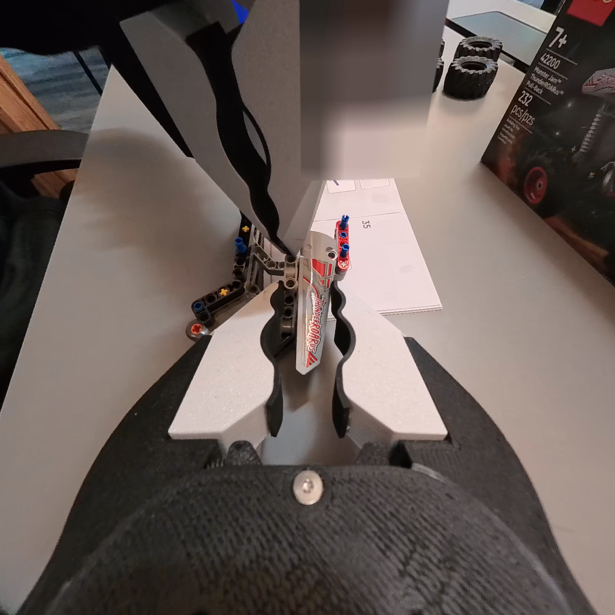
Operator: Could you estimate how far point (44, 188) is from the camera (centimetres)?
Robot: 56.2 centimetres, roughly.
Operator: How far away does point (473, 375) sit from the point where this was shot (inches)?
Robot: It's about 6.3 inches away.
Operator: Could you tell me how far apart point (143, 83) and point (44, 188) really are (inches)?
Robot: It's about 28.5 inches.
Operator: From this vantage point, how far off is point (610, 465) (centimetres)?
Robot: That's 13.3 centimetres.
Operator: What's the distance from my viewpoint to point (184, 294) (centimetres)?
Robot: 20.3 centimetres.
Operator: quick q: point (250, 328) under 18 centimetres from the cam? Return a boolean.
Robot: True
